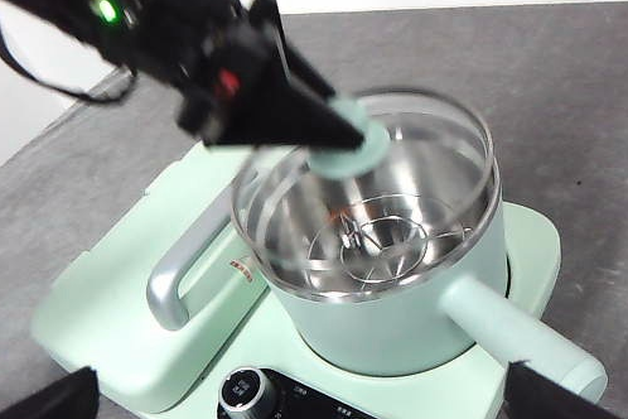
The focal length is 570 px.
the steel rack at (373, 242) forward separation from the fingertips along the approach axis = 22.4 cm.
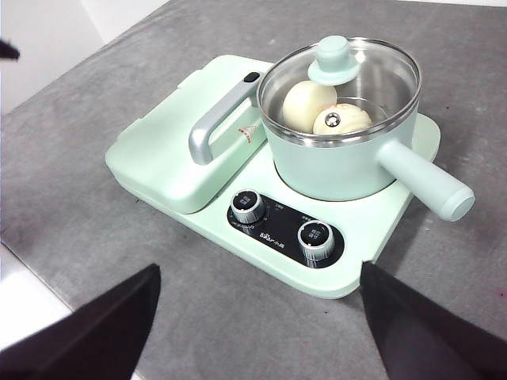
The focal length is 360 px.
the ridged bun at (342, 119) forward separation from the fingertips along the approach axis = 24.7 cm.
